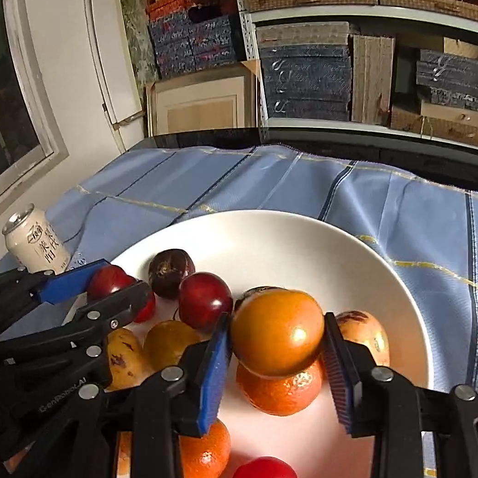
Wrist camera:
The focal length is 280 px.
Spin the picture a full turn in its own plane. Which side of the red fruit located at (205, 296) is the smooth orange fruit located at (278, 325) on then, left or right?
right
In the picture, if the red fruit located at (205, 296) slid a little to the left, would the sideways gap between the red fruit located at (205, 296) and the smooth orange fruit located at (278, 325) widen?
yes
